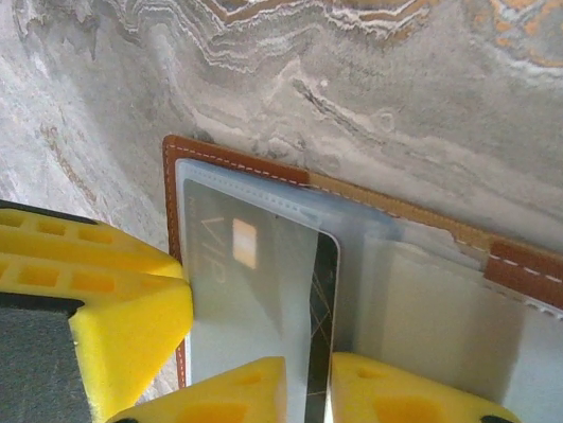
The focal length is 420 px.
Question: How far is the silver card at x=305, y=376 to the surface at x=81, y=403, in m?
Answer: 0.052

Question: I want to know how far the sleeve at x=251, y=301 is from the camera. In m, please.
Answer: 0.108

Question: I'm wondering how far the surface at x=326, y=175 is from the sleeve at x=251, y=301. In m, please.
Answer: 0.039

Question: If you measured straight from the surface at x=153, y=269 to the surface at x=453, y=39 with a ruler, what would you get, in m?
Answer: 0.106

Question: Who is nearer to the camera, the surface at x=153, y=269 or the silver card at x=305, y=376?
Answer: silver card at x=305, y=376

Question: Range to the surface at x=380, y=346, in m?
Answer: 0.084

